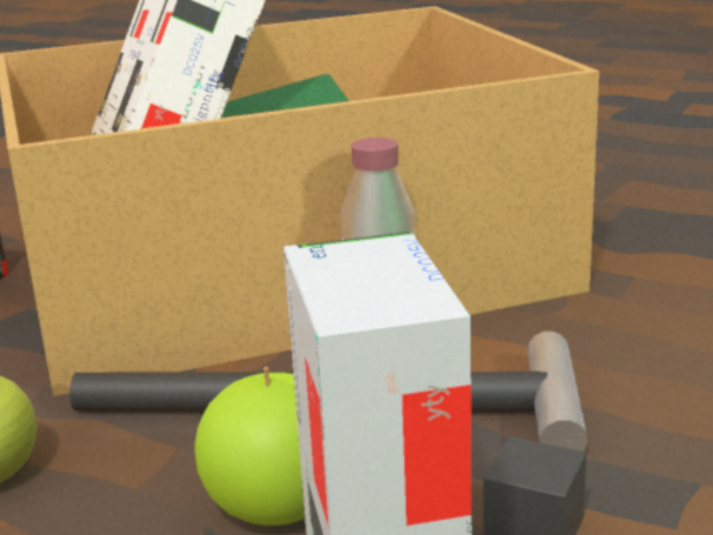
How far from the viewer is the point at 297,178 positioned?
711mm

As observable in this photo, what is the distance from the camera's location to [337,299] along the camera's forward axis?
16.61 inches

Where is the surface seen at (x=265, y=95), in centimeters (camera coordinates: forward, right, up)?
(84.8, -7.2, 13.5)

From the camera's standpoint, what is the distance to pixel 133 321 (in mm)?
711

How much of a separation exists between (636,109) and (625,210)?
1.127ft

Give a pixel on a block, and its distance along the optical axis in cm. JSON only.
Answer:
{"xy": [534, 499], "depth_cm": 52.4}

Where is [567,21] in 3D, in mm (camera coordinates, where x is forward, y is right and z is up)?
(1785, 350, 409)

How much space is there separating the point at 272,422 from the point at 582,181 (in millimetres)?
351

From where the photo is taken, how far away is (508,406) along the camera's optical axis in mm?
655

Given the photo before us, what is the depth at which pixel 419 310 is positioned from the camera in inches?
16.11

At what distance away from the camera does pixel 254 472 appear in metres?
0.533

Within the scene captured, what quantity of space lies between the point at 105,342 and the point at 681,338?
39.3 centimetres

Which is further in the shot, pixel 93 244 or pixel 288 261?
pixel 93 244

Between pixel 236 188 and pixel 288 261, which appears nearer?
pixel 288 261

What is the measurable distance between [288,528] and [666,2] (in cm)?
157.8

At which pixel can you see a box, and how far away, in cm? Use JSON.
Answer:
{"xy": [188, 33], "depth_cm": 73.2}

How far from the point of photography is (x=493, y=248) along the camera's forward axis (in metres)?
0.780

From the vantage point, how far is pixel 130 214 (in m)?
0.683
